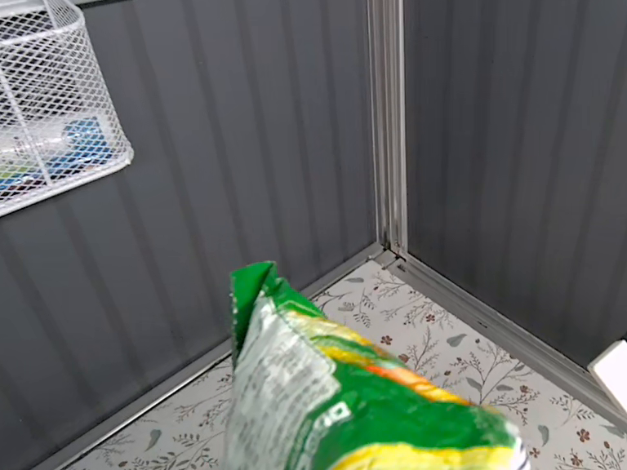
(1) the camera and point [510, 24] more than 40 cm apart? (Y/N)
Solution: Y.
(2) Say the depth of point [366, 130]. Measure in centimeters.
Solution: Looks like 84.3 cm.
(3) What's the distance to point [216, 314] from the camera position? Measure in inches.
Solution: About 31.8 in from the camera.
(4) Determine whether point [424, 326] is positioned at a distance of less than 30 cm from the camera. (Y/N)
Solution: N.
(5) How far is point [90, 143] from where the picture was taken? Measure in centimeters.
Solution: 49.1 cm or so.
